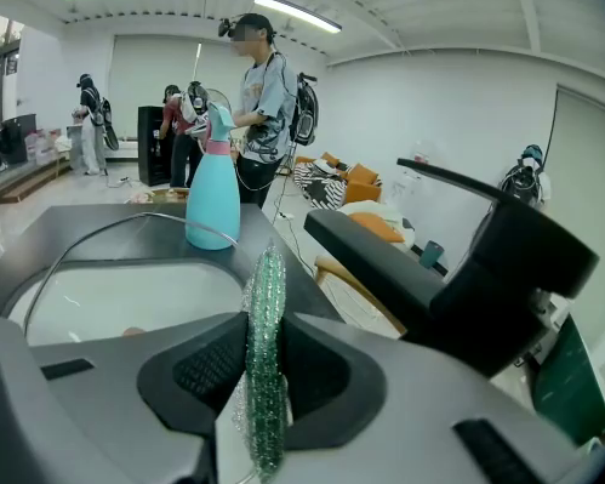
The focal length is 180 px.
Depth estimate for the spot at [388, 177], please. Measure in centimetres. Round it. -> 256
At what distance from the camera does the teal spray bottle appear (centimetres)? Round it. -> 21
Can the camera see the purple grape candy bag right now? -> No
